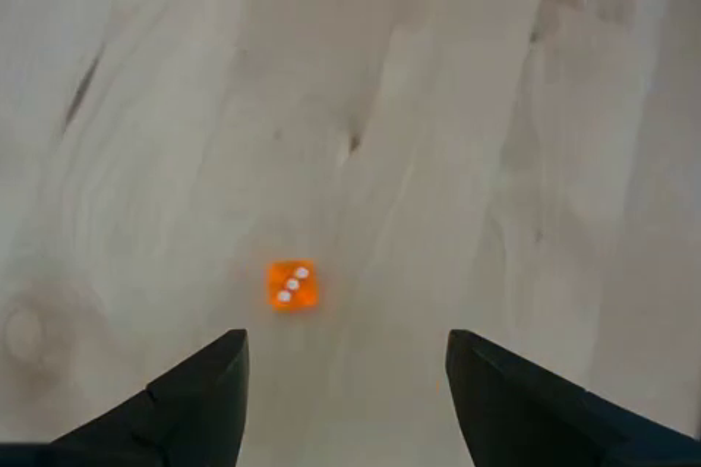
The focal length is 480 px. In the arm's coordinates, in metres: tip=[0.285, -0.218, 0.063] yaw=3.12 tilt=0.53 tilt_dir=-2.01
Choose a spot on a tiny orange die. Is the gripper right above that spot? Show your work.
Tiny orange die: at (291, 286)
Going straight down, the gripper lands at: (293, 346)
Gap right in the image ≈ -0.001 m
Gap up in the image ≈ 0.020 m
Image right, in the arm's axes = (cos(yaw), sin(yaw)) = (cos(3.12), sin(3.12)) = (-1.000, 0.022)
Image up, in the arm's axes = (-sin(yaw), cos(yaw)) = (-0.022, -1.000)
Move = gap right × image right + gap up × image up = -0.001 × (-1.000, 0.022) + 0.020 × (-0.022, -1.000) = (0.001, -0.020) m
Target = tip + move = (0.285, -0.218) + (0.001, -0.020) = (0.286, -0.238) m
Distance to move = √(0.001² + (-0.020)²) = 0.02002 m
Lined up (within 0.02 m)? 0.02002 ≥ 0.02, so no
